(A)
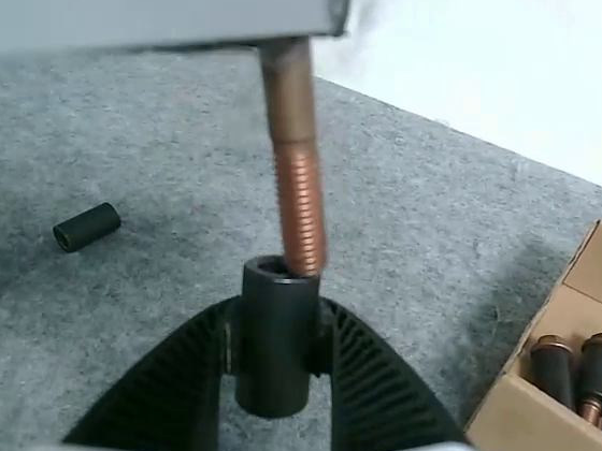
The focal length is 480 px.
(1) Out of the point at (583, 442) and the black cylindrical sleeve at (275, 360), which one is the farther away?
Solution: The point at (583, 442).
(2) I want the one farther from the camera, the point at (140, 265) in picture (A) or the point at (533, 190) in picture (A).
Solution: The point at (533, 190) in picture (A).
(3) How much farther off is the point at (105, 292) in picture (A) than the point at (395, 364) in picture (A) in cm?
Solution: 16.2 centimetres.
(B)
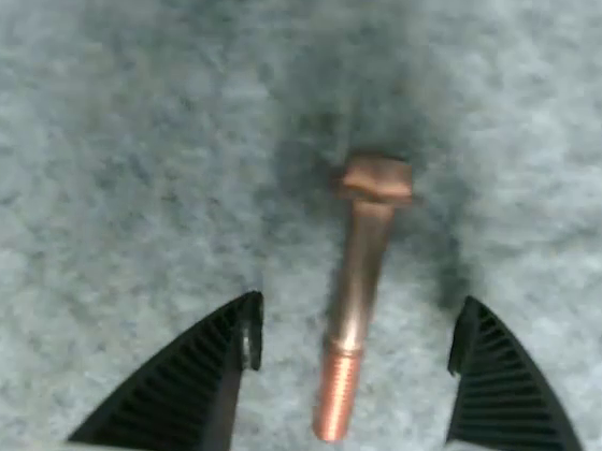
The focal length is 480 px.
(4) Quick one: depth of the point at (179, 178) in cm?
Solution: 11.6 centimetres.
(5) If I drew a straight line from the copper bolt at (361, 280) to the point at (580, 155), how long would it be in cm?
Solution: 6.1 centimetres.
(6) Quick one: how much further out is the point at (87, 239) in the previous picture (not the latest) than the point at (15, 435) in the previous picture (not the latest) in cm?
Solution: 8.4 centimetres.
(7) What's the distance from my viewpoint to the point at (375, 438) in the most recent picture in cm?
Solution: 13.3 centimetres.
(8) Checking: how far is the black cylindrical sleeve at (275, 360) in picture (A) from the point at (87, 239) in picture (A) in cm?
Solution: 20.7 centimetres.
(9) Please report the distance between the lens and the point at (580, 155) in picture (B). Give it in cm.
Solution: 11.6 centimetres.
